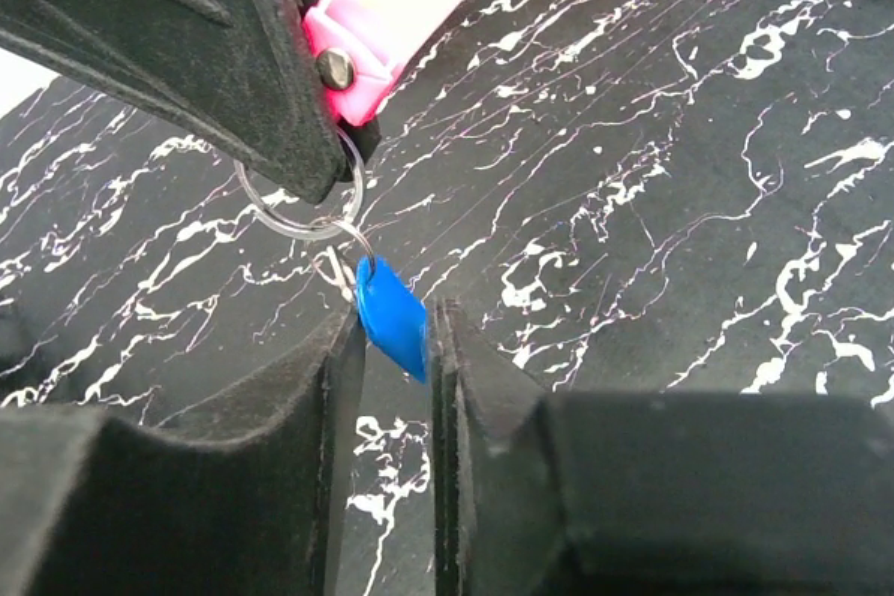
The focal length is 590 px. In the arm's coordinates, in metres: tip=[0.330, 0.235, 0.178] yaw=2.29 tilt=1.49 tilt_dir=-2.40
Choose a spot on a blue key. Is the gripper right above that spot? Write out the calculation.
Blue key: at (393, 318)
Going straight down, the gripper lands at: (394, 308)
Offset right in the image ≈ 0.004 m
Offset up in the image ≈ -0.008 m
Image right, in the arm's axes = (cos(yaw), sin(yaw)) = (cos(2.29), sin(2.29)) = (-0.659, 0.752)
Image up, in the arm's axes = (-sin(yaw), cos(yaw)) = (-0.752, -0.659)
Move = offset right × image right + offset up × image up = 0.004 × (-0.659, 0.752) + (-0.008) × (-0.752, -0.659) = (0.003, 0.008) m
New position = tip + move = (0.330, 0.235) + (0.003, 0.008) = (0.333, 0.243) m
Distance to move = √(0.003² + 0.008²) = 0.009 m
Lined up (within 0.02 m)? 0.009 < 0.02, so yes
